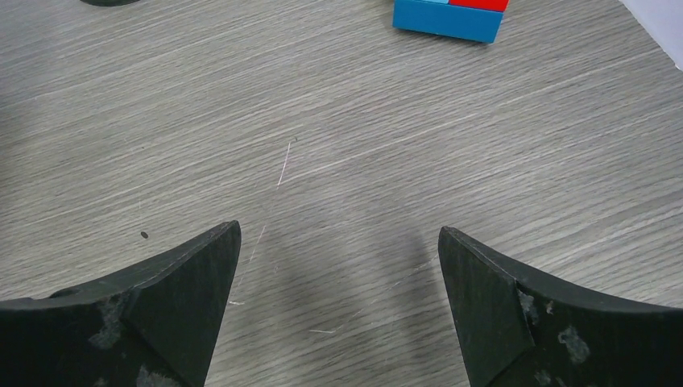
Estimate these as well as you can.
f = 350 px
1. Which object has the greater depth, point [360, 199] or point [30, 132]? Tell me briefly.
For point [360, 199] versus point [30, 132], the deeper object is point [30, 132].
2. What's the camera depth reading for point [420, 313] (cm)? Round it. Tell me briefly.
Looking through the camera, point [420, 313] is about 17 cm away.
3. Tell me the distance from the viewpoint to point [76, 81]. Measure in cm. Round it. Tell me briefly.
From the lens, point [76, 81] is about 25 cm away.
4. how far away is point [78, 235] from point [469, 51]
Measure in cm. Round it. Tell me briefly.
Between point [469, 51] and point [78, 235], the distance is 27 cm.
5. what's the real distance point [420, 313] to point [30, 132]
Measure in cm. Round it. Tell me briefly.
The distance of point [420, 313] from point [30, 132] is about 28 cm.
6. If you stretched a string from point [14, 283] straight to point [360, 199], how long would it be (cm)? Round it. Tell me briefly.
The Euclidean distance from point [14, 283] to point [360, 199] measures 20 cm.
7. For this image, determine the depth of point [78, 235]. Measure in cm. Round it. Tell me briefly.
The estimated depth of point [78, 235] from the camera is 21 cm.
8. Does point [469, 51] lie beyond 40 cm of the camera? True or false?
False.
